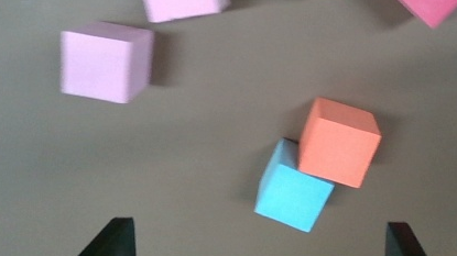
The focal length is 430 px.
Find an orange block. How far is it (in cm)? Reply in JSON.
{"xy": [339, 141], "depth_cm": 40.0}
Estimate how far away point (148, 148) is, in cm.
47.6
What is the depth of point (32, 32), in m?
0.442
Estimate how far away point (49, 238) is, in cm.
51.8
